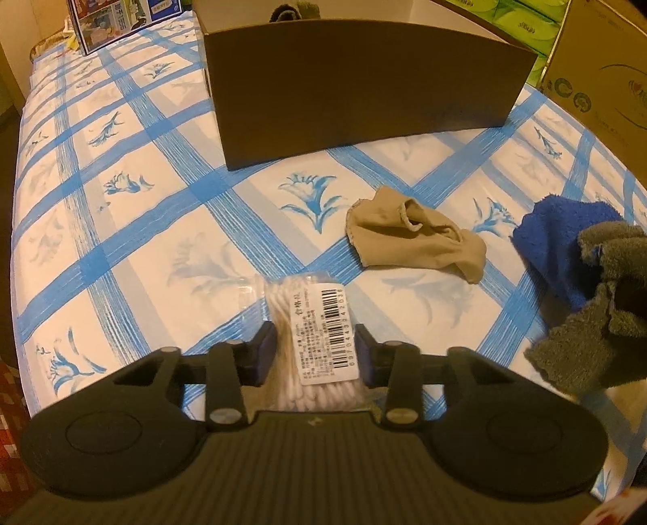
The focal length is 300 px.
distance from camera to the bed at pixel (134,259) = 189 millimeters.
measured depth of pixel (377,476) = 42 millimeters.
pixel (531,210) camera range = 235 millimeters.
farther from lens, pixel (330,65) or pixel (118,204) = Pixel (118,204).
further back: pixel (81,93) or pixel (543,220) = Pixel (81,93).
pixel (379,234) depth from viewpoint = 195 millimeters.
